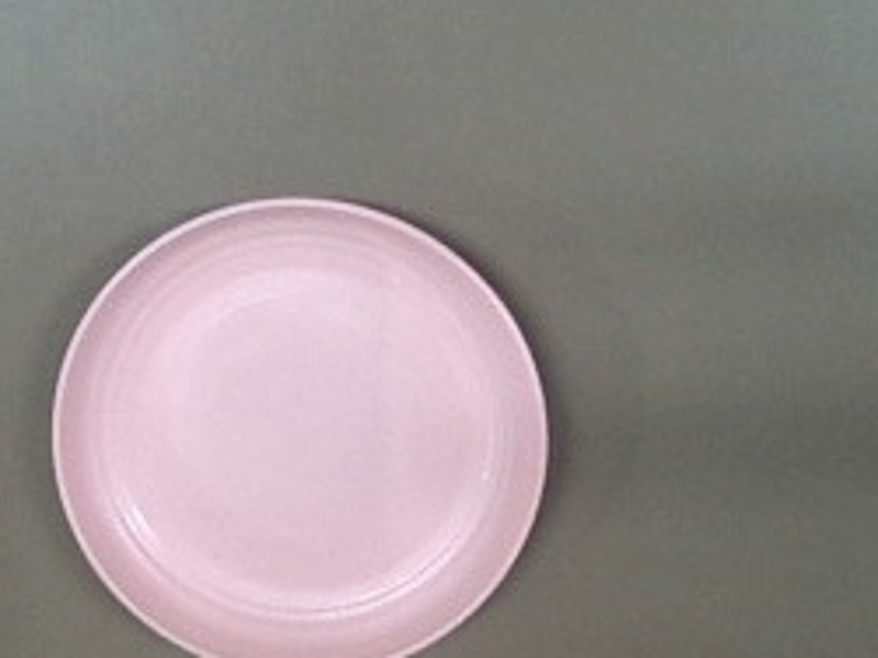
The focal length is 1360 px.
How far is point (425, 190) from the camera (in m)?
0.542
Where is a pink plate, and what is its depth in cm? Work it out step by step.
Position in the image: (295, 414)
Endpoints: (129, 266), (475, 612)
Size in the image = √((475 - 129)² + (612 - 266)²) = 489 px
Physical size ≈ 20.0 cm
Depth = focal length · physical size / size in the image = 1360 · 20.0 / 489 = 55.6 cm
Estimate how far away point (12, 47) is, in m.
0.542
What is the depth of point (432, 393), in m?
0.557
